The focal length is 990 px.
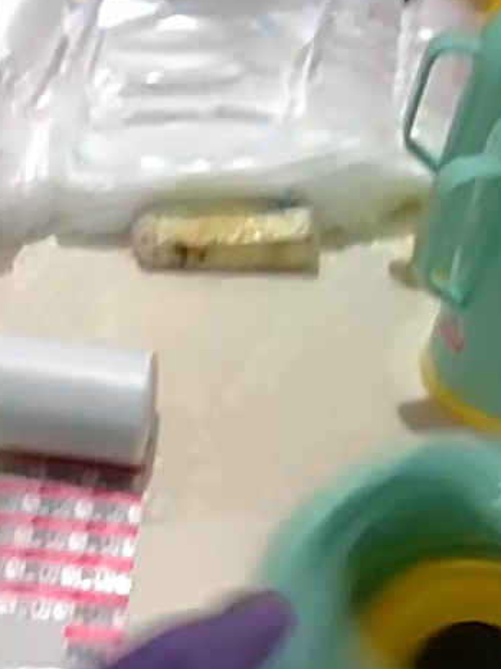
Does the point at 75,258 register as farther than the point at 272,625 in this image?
Yes

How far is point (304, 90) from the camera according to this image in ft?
3.02

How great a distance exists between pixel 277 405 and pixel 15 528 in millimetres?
217

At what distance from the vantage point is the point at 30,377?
62.3 cm

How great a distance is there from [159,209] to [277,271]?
4.48 inches

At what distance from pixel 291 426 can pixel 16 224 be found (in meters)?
0.31

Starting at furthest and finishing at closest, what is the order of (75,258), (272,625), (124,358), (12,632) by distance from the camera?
(75,258), (124,358), (12,632), (272,625)

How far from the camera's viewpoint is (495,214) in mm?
656

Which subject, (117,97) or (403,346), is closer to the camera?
(403,346)

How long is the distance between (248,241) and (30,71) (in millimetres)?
253

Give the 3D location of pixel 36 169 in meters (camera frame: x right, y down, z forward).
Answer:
(-0.177, -0.135, 0.826)

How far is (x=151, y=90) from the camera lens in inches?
37.49

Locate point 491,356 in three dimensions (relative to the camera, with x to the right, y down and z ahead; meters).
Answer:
(0.171, 0.017, 0.706)

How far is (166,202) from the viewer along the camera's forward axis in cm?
85.1

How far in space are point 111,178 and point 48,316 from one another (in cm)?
13.1

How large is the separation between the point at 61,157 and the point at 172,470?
31.1 cm

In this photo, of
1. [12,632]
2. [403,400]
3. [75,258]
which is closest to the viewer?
[12,632]

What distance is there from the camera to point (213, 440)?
2.304ft

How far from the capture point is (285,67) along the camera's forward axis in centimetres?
97.7

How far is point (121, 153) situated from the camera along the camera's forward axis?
84.8cm

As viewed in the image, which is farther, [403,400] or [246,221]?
[246,221]

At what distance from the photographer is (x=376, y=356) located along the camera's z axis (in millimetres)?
782

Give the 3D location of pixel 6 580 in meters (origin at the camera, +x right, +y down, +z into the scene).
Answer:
(-0.150, 0.151, 0.594)
